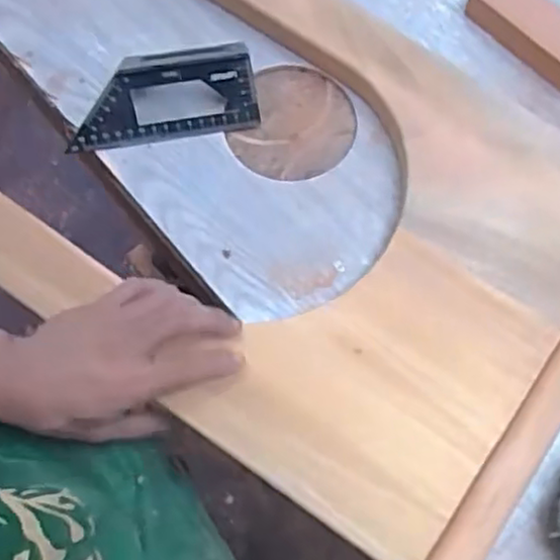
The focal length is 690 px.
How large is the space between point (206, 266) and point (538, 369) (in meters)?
0.278

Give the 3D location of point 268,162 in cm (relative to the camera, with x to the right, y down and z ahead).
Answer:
(-0.9, -10.3, 61.0)

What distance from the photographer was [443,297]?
0.523 m

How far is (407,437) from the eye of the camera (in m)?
0.490

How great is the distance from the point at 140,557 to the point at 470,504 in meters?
0.226

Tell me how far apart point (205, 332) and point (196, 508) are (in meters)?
0.158

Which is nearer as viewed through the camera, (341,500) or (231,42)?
(341,500)

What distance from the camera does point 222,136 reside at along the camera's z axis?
614mm

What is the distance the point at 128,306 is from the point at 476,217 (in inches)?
10.77

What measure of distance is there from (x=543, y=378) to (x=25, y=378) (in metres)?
0.364

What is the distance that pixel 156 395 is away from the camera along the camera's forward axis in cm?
49.4

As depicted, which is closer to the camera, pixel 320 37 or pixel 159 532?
pixel 159 532

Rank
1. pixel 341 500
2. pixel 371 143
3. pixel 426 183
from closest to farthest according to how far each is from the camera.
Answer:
pixel 341 500 → pixel 426 183 → pixel 371 143

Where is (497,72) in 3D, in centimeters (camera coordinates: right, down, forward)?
(19.8, -18.8, 61.1)

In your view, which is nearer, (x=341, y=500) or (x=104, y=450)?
(x=341, y=500)

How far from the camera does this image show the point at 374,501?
1.555ft

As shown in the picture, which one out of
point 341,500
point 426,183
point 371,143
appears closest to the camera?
point 341,500

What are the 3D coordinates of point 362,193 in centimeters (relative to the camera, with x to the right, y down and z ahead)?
(7.2, -7.4, 59.0)

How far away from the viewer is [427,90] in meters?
0.573

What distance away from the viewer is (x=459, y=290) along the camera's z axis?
52.4 cm

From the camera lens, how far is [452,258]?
0.530 meters

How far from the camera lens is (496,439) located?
0.486 m

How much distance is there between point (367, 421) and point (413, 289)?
0.353 feet
